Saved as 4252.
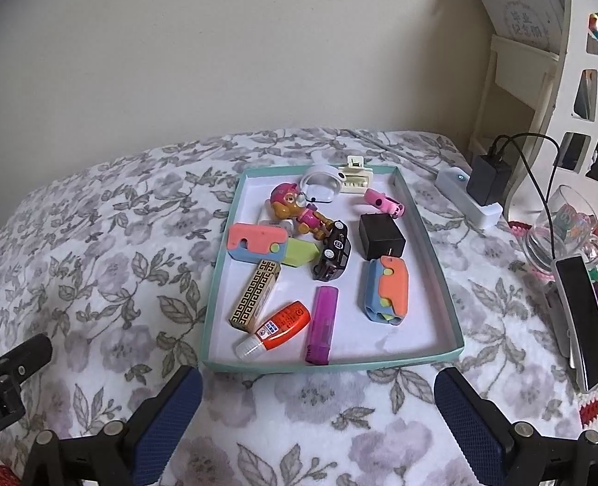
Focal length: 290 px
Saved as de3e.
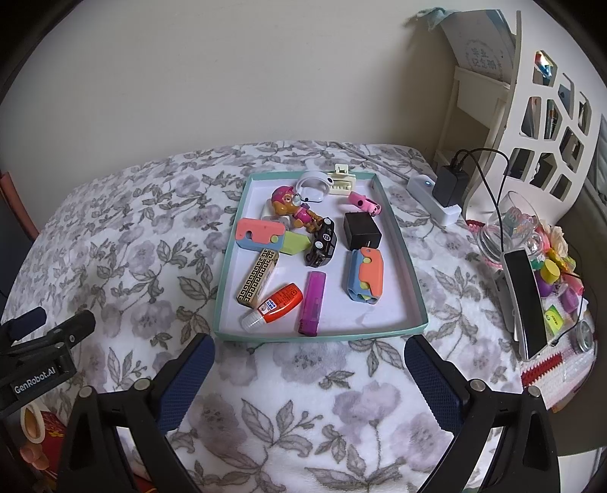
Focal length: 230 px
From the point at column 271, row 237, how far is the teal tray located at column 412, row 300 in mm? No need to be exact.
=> Around 195 mm, point to point.
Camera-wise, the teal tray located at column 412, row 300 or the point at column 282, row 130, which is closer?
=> The closer one is the teal tray located at column 412, row 300.
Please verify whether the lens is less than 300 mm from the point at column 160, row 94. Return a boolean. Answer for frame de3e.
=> False
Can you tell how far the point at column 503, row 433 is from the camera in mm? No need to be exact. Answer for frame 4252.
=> About 51 mm.
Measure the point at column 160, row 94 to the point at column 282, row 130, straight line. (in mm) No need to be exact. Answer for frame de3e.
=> Straight line: 374 mm.
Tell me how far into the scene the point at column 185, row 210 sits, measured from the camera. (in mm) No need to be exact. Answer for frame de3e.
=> It's roughly 383 mm from the lens.
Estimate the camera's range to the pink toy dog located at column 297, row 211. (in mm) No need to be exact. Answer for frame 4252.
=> 312 mm from the camera.
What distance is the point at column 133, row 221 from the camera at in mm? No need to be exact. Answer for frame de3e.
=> I'd say 375 mm.
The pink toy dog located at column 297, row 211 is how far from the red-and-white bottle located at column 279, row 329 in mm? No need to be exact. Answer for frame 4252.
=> 132 mm or so.
